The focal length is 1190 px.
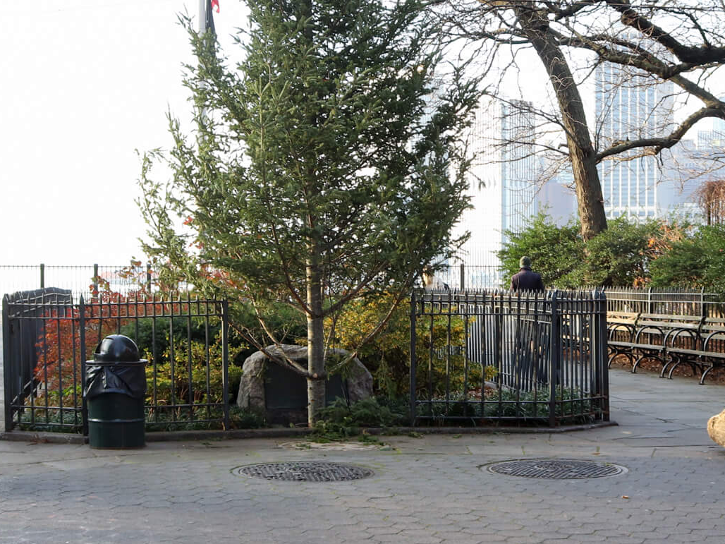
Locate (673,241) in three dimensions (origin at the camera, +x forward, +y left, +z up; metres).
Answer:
(23.72, -6.30, 0.60)

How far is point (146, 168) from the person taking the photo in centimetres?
1152

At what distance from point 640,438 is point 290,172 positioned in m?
4.29

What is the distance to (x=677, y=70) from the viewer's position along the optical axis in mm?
19428

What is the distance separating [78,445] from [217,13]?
11561mm

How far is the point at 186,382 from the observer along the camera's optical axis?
12.5 meters

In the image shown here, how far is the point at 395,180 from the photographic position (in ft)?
37.2

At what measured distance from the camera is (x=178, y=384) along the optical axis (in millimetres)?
12443

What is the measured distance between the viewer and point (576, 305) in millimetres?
12590

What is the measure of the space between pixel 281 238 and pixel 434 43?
3.21 metres

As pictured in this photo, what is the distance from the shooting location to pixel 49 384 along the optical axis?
1297 centimetres

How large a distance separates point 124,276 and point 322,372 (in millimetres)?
5247

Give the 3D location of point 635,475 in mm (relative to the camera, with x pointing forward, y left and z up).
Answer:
(9591, -2204, -1642)

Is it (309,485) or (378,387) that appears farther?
(378,387)

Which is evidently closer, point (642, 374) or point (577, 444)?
point (577, 444)

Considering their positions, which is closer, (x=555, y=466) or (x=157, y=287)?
(x=555, y=466)

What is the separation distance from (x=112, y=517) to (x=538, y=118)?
16.6m

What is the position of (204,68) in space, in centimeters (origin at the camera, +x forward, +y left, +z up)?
(1148, 151, 195)

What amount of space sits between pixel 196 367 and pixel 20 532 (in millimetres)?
4890

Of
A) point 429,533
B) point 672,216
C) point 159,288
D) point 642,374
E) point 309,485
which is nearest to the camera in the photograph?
point 429,533

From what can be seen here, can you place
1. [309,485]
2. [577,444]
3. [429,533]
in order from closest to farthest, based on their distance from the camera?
[429,533], [309,485], [577,444]

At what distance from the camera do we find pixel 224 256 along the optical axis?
1139 cm

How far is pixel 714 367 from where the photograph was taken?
18.5 metres
